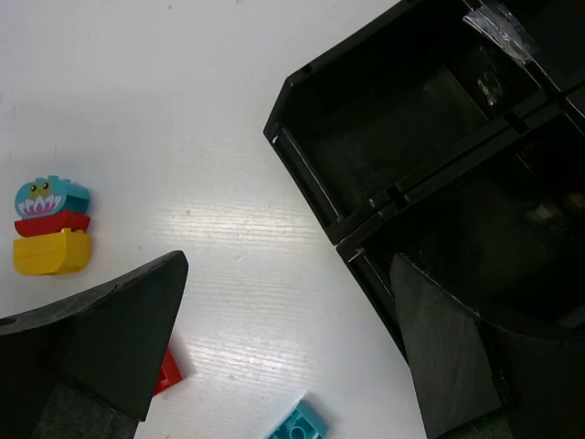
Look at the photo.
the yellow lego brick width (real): 1.5 inches.
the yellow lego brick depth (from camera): 13.5 inches.
